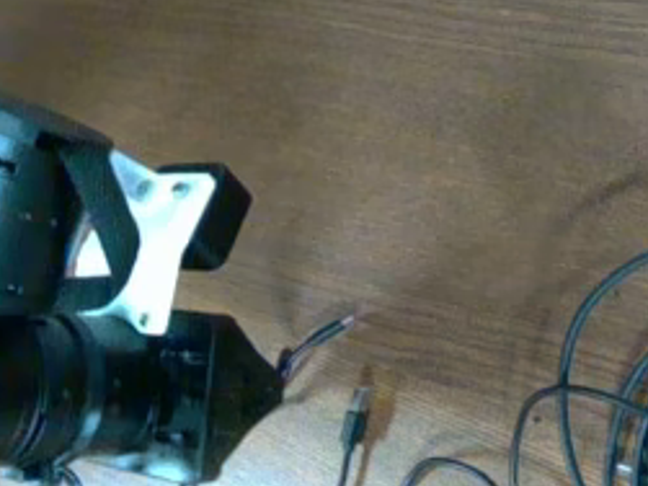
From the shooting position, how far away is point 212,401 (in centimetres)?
33.6

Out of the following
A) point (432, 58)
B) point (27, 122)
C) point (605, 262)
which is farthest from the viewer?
point (432, 58)

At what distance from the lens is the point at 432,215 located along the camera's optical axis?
43.0cm

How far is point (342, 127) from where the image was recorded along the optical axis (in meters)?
0.480

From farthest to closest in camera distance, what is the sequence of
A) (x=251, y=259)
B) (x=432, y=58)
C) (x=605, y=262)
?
1. (x=251, y=259)
2. (x=432, y=58)
3. (x=605, y=262)

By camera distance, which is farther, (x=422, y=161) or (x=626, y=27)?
(x=422, y=161)

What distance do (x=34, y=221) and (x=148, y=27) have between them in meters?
0.390

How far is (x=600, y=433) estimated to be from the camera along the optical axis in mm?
351

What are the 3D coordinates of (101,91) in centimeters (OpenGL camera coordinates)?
(-15.9, 10.9, -62.6)

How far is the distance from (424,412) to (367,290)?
0.240ft

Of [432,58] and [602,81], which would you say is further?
[432,58]

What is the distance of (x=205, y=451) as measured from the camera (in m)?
0.334

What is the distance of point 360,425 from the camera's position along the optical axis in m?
0.424

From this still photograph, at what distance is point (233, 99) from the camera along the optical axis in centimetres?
54.0

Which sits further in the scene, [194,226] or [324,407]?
[324,407]

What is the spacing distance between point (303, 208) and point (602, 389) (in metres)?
0.202

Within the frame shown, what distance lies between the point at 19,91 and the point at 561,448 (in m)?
0.525

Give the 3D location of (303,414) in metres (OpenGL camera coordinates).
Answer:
(-0.010, -0.092, -0.450)

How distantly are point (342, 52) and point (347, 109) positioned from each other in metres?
0.037

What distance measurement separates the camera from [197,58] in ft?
1.872

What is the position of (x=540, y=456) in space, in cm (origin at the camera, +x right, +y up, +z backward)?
(9.7, -9.5, -36.4)

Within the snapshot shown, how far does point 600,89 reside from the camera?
39.0 cm

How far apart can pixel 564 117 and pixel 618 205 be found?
0.176 ft
